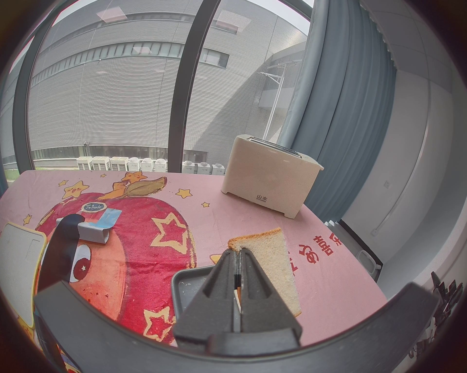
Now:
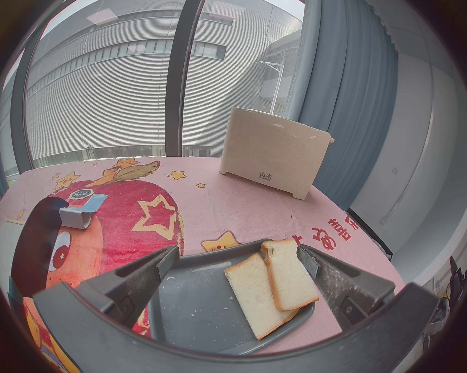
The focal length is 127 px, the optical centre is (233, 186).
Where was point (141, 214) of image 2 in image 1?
[156, 231]
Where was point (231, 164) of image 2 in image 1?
[232, 185]
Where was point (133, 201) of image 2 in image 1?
[147, 218]
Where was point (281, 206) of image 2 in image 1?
[274, 225]
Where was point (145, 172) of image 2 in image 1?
[154, 189]
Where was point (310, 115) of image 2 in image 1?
[307, 134]
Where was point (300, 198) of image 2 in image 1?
[291, 217]
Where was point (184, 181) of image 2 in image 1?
[190, 200]
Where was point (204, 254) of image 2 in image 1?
[213, 266]
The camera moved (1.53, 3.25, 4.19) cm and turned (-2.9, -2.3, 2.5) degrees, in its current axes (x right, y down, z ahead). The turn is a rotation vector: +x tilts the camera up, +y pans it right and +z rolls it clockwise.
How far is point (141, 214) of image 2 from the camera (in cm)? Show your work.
Same point in image 1: (156, 231)
Lens distortion: too large to triangulate
Estimated depth ≈ 16.3 cm
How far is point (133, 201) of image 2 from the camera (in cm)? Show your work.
Same point in image 1: (147, 218)
Lens distortion: too large to triangulate
Estimated depth ≈ 18.0 cm
